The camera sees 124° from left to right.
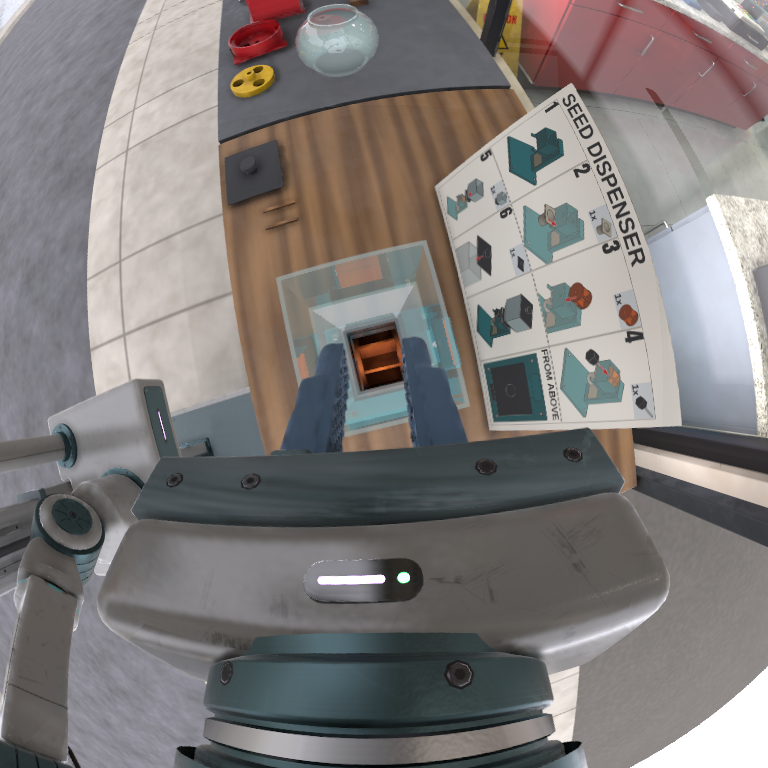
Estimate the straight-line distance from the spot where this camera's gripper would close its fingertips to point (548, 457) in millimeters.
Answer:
105

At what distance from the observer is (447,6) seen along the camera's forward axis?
0.550 metres

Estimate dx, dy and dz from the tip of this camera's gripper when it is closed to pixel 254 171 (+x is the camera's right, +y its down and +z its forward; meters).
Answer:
(-0.231, -0.376, 0.374)

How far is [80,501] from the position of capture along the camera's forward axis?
0.369 meters

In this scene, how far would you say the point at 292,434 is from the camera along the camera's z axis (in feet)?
0.342

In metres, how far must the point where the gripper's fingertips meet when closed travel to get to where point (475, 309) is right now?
0.401

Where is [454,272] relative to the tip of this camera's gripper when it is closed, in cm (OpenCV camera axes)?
(11.8, -16.9, 38.3)

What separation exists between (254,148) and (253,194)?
0.112 metres

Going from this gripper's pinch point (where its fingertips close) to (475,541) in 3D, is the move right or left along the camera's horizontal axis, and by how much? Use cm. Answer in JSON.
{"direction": "right", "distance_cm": 2.0}

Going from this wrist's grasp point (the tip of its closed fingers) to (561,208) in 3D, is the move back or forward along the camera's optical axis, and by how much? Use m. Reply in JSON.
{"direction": "forward", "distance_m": 0.194}

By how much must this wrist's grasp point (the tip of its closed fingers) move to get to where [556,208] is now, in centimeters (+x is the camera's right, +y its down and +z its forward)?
(21.6, -20.4, 20.0)

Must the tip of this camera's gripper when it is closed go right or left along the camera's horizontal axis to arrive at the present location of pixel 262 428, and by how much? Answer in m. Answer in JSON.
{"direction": "left", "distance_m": 0.193}

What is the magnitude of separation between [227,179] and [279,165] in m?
0.104

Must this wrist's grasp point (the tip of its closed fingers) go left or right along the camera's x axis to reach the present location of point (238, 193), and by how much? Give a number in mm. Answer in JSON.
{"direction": "left", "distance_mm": 259}

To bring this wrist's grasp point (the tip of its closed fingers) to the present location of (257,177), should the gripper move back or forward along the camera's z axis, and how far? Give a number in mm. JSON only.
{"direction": "forward", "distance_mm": 379}

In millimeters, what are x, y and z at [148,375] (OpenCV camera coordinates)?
(-1086, -39, 1389)

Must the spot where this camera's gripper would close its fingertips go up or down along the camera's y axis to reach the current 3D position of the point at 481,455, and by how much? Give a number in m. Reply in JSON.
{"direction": "down", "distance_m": 0.027}

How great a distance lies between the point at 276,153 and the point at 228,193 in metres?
0.116

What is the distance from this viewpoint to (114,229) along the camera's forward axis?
1401mm

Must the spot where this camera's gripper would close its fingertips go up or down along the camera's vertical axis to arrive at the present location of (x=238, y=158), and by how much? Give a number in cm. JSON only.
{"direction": "up", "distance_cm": 41.9}
